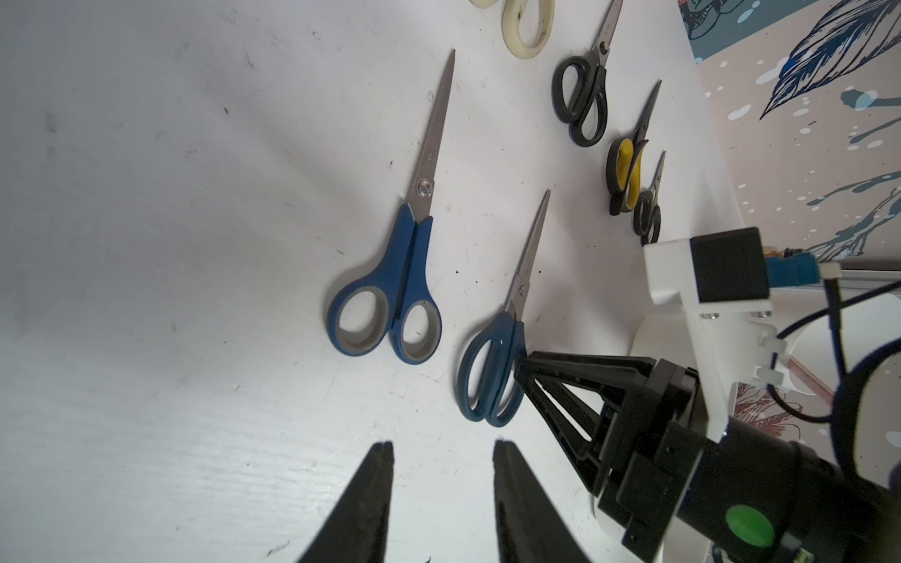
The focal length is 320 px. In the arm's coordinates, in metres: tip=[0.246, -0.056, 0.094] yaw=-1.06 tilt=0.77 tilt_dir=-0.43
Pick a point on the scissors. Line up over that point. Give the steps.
Scissors: at (395, 282)
Spot straight below the gripper: (344, 374)
Gap right in the image ≈ 0.024 m
Gap up in the image ≈ 0.044 m
Image right, in the arm's axes = (cos(yaw), sin(yaw)) = (cos(-1.06), sin(-1.06)) = (0.489, -0.872)
Image up, in the arm's axes = (-sin(yaw), cos(yaw)) = (0.872, 0.489)
Move = gap right · image right + gap up · image up = 0.024 · (0.489, -0.872) + 0.044 · (0.872, 0.489) = (0.050, 0.001) m
Target = tip + move = (0.246, -0.056) + (0.050, 0.001) = (0.296, -0.055) m
Distance to move = √(0.050² + 0.001²) = 0.050 m
Already lined up (within 0.02 m)? 0.050 ≥ 0.02, so no
